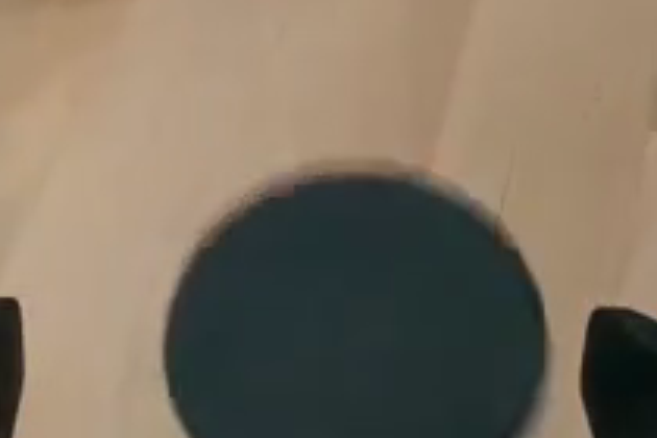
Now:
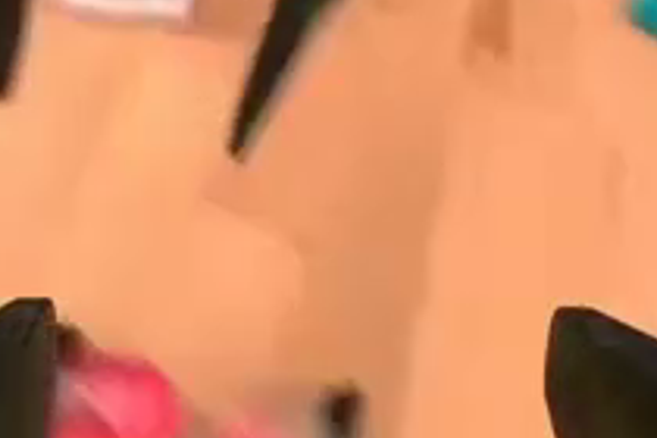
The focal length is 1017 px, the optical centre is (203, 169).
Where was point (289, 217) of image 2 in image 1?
out of view
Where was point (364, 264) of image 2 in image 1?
out of view
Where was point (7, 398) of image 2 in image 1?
on the gripper
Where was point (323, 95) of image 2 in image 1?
out of view
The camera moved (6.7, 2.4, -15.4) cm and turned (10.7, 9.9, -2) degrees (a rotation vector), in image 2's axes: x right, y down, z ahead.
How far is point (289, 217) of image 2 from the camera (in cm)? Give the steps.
In image 1: out of view, so can't triangulate
Depth by eye ≈ 40.4 cm
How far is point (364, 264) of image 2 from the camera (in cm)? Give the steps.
In image 1: out of view, so can't triangulate
Depth by eye ≈ 38.9 cm
